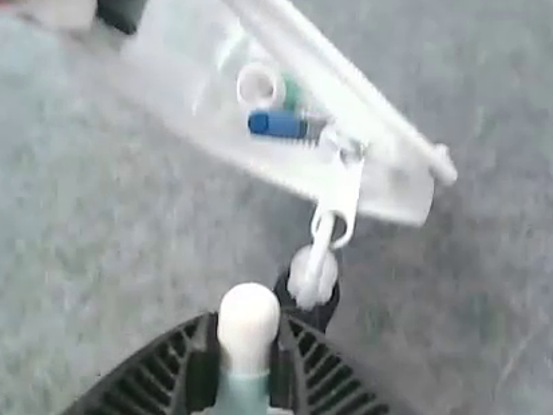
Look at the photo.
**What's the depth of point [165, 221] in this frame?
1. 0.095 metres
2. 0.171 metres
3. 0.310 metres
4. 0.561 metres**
3

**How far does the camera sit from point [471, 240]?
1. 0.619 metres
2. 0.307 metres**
2

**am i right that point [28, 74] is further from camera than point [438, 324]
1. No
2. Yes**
2

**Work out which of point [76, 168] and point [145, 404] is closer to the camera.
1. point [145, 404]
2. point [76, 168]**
1

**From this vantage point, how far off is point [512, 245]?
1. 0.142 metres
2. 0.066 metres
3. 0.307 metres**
3

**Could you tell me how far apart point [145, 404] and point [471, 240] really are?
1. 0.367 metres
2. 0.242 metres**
2

